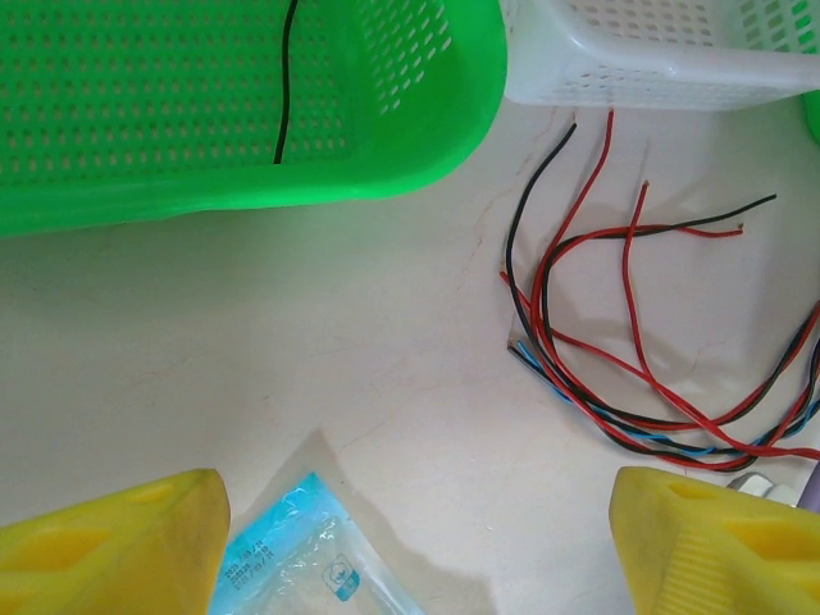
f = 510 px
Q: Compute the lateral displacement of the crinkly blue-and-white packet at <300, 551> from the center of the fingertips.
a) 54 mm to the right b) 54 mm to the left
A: b
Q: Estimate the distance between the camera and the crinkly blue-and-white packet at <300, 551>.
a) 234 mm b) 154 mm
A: a
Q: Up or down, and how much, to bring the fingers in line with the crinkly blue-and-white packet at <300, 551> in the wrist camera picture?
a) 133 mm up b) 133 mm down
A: b
